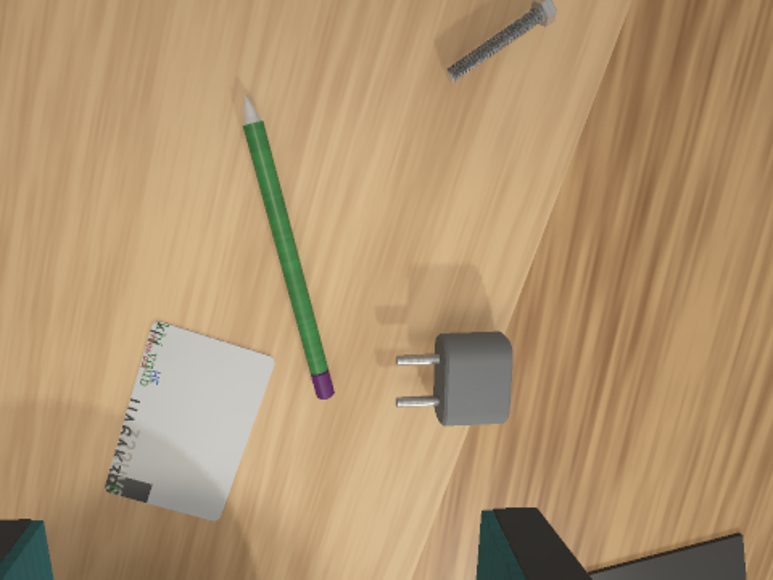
Relative to my fingers, the bolt is on my right.
Lining my fingers up with the plug near (466, 377) takes a sideways move of 7cm to the right.
Distance from the fingertips to the card: 14cm.
Seen from the wrist camera, pixel (741, 140) is offset from the fingertips by 19cm to the right.
Measured left/right from the fingertips, pixel (123, 221) sits 7cm to the left.
Horizontally, pixel (50, 13) is offset from the gripper to the left.
